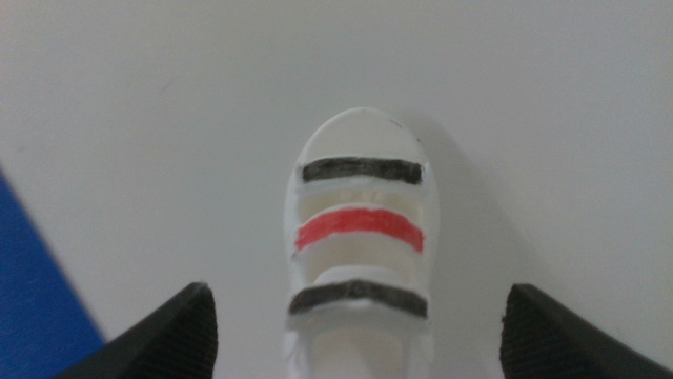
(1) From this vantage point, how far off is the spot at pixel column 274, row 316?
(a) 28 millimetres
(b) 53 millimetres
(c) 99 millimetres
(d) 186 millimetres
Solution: d
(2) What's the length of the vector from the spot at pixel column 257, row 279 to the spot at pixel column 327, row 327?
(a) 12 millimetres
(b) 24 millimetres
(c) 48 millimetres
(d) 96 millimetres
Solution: c
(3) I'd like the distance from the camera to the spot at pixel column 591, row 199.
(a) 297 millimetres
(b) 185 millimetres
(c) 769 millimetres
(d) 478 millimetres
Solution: b
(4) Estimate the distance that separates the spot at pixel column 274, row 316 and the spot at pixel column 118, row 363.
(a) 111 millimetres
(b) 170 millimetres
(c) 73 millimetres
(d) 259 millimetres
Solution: a
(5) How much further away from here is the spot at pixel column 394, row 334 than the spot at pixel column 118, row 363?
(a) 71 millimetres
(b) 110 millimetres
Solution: a
